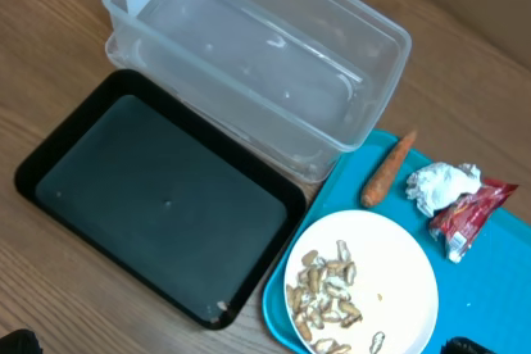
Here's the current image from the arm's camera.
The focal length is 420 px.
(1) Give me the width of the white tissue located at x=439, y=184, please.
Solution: 5.2 cm
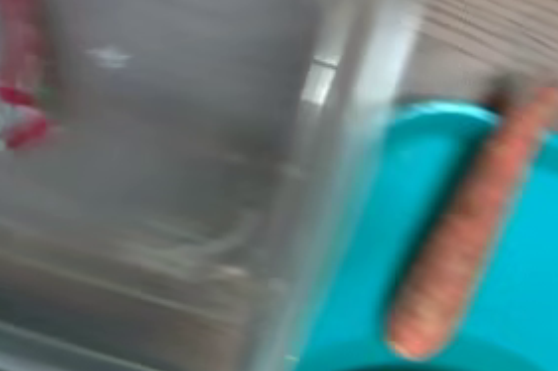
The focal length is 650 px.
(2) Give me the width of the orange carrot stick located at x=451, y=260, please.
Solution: 2.2 cm
